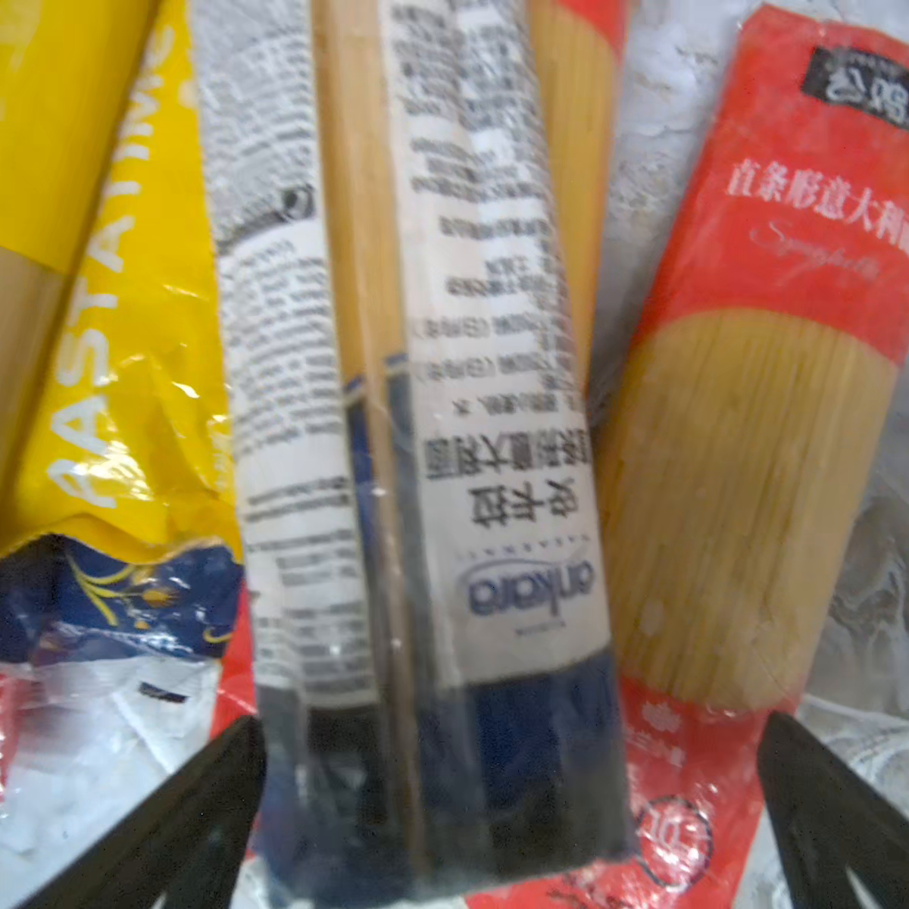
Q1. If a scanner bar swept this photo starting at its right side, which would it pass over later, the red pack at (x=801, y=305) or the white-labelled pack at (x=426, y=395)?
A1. the white-labelled pack

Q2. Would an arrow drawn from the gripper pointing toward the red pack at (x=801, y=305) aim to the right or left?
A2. right

